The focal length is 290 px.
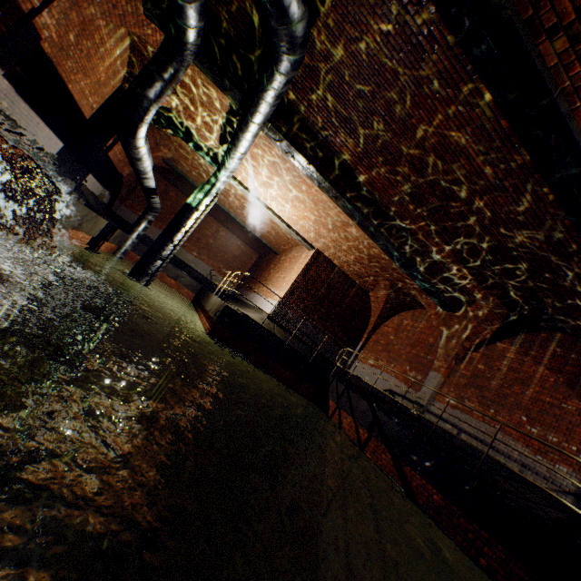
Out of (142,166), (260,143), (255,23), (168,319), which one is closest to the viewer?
(255,23)

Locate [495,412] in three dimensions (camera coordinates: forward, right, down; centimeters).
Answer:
(845, 595, 355)

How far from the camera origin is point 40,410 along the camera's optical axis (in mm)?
7730

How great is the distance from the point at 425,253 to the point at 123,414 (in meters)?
10.6

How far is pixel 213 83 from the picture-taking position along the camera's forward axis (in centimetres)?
725

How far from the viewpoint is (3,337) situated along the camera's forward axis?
8.34 metres

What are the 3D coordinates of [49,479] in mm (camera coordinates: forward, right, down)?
(6250, -5186, 4072)

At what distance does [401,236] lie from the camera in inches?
337

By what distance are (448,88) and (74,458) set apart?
35.1ft

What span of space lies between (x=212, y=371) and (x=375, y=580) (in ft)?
22.1

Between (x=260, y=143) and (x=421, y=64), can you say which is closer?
(x=421, y=64)

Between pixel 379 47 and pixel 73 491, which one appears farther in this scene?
pixel 73 491

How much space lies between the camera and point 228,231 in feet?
71.3

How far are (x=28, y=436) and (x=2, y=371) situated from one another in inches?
83.9

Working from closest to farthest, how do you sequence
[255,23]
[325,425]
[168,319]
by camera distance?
[255,23] → [325,425] → [168,319]

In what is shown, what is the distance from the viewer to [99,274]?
14203 mm

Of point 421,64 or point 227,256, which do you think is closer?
point 421,64

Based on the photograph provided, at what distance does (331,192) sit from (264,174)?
3.73m

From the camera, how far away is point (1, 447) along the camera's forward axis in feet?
20.0

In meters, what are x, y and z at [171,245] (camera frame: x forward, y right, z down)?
(11.17, -4.59, -1.73)

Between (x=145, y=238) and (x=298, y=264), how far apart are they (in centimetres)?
1173

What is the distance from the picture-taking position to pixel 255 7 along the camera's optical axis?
5.35 meters

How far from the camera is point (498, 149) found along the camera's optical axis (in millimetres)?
4695
